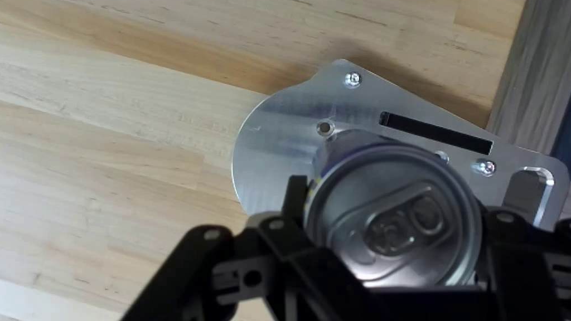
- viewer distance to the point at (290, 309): 10.6 cm
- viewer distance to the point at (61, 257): 38.3 cm
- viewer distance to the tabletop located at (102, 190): 37.3 cm
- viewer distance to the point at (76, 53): 36.0 cm
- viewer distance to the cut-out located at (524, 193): 34.9 cm
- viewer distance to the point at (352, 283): 9.1 cm
